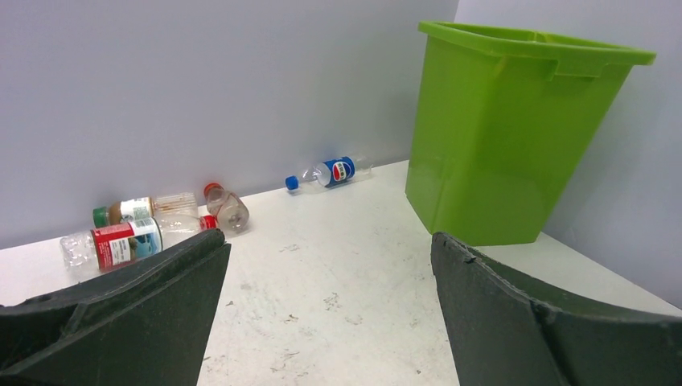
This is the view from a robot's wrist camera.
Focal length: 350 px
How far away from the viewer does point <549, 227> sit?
0.802 m

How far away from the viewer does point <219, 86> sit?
0.648 m

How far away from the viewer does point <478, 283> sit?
0.098 m

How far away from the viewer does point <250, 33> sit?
0.632 m

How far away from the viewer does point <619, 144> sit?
0.657 m

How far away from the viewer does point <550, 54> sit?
0.480 m

